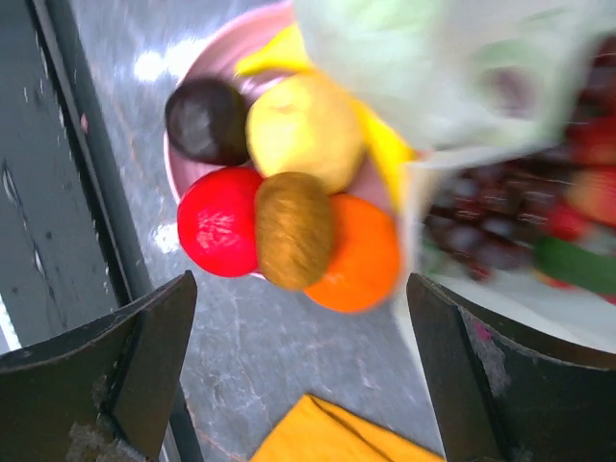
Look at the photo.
Query: To get my fingers lined up with the pink plate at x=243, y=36, which way and how far do I move sideways?
Result: That's 4cm to the left.
Query: With a tolerance of 3cm, is the gripper pointed at the banana at x=283, y=53?
Result: Yes.
Query: Do you know how far the fingertips are from the yellow fruit at x=302, y=125?
Result: 11cm away.
